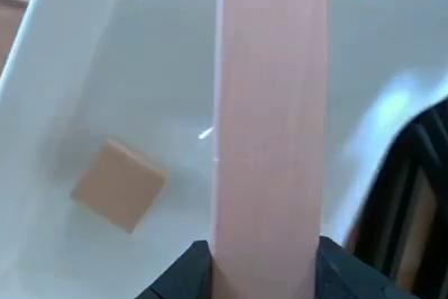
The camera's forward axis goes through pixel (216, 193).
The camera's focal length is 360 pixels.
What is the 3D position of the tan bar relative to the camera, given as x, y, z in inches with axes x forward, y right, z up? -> [3.9, 0.5, 0.6]
